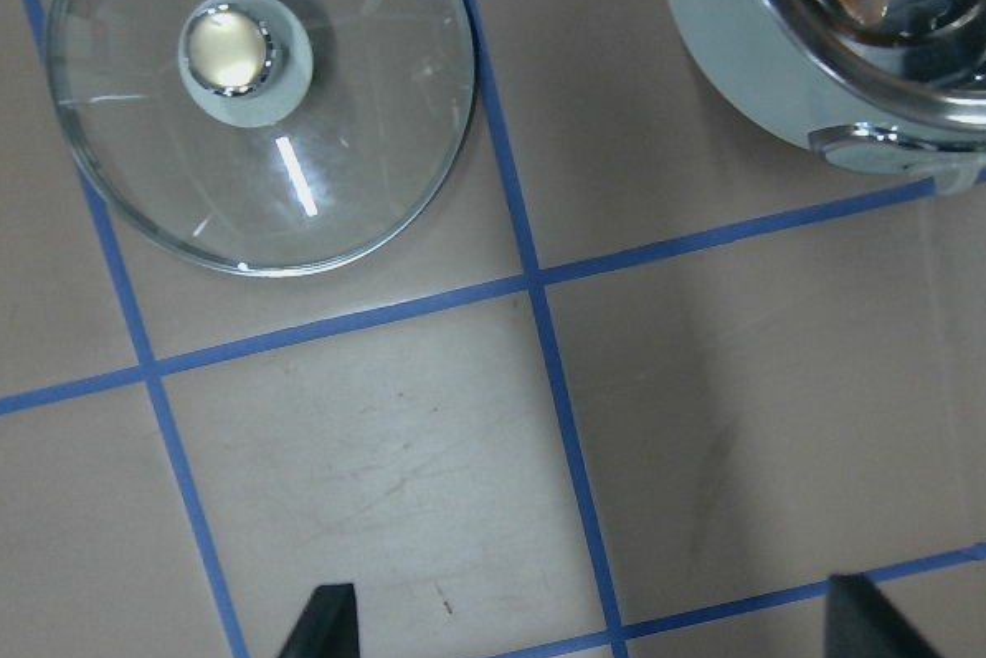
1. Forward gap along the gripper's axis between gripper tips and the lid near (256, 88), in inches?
9.4 in
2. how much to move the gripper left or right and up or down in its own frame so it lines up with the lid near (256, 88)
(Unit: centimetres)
left by 14.8 cm, up by 15.1 cm
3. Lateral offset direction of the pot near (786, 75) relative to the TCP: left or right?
right
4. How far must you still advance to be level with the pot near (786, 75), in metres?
0.195 m
